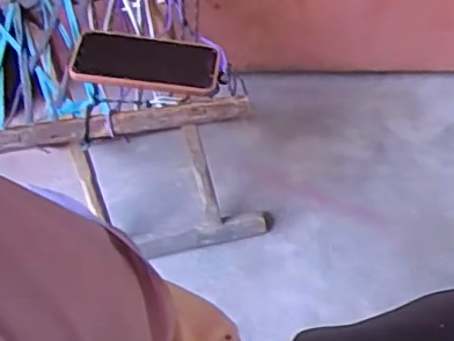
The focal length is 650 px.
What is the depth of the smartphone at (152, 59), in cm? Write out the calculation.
Edge pixels: (73, 54), (219, 72)
True size across the view: about 17.8 cm
Size in the image = sqrt((219 - 73)^2 + (72 - 54)^2) = 147 px
Distance from the camera = focal length * true size / size in the image = 650 * 17.8 / 147 = 78.7 cm
